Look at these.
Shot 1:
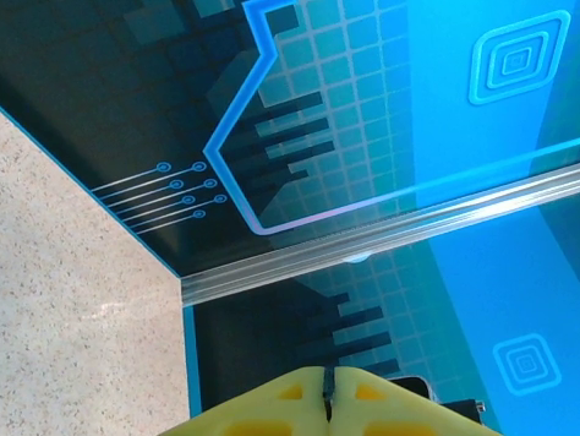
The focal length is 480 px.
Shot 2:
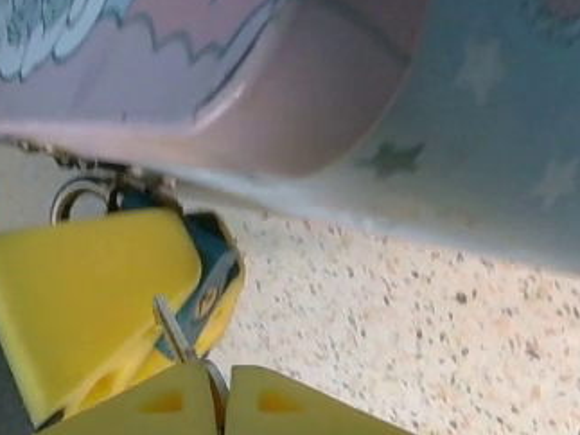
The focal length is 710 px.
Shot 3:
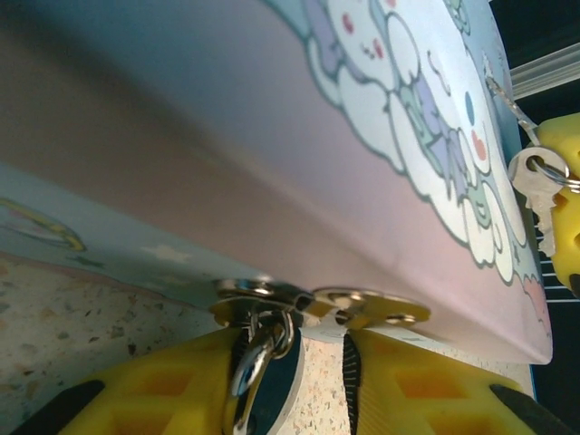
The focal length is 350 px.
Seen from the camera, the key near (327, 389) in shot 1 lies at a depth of 7.9 cm.
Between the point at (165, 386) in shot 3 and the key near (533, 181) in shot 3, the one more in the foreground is the point at (165, 386) in shot 3.
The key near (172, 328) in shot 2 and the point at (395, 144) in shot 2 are 7.5 cm apart.
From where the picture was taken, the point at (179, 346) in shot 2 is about 13.6 cm away.
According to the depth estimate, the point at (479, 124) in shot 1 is 64.8 cm from the camera.
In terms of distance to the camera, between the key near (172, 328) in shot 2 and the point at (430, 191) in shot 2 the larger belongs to the key near (172, 328) in shot 2.
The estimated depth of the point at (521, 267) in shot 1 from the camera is 73.2 cm.
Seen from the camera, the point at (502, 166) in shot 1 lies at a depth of 73.9 cm.
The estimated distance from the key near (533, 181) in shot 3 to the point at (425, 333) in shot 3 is 5.5 cm.
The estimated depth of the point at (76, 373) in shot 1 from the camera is 45.8 cm.
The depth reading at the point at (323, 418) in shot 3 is 13.1 cm.
